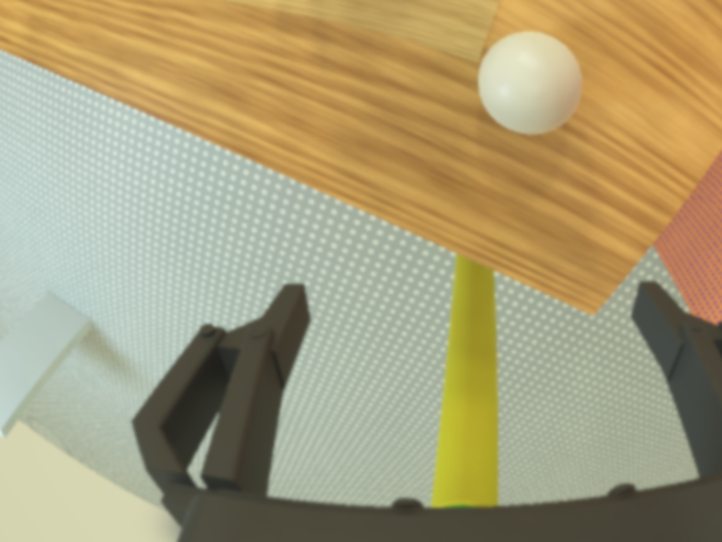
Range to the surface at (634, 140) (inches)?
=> 9.3 inches.
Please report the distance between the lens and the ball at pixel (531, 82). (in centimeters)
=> 18.6 centimeters.
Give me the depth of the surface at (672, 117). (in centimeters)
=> 21.9 centimeters.
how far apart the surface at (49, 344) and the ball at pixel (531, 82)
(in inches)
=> 89.8 inches.
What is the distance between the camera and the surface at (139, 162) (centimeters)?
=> 136.9 centimeters.
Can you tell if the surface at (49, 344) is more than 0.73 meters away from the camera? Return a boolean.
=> True
